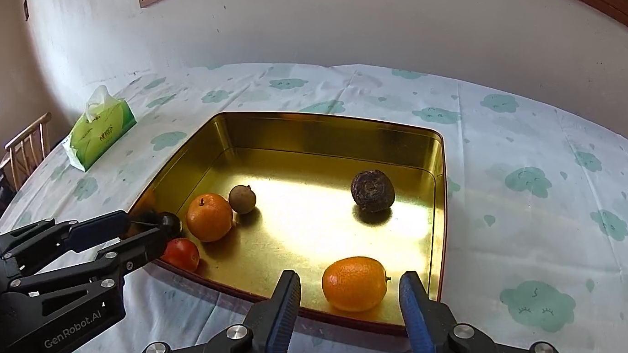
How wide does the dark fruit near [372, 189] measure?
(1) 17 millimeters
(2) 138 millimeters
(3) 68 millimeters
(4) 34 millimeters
4
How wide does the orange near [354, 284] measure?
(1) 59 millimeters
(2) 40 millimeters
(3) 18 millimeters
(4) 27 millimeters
2
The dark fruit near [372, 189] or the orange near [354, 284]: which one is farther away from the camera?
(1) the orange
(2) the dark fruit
2
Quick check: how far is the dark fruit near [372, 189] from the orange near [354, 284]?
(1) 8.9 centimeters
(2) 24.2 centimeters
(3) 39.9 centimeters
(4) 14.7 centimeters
1
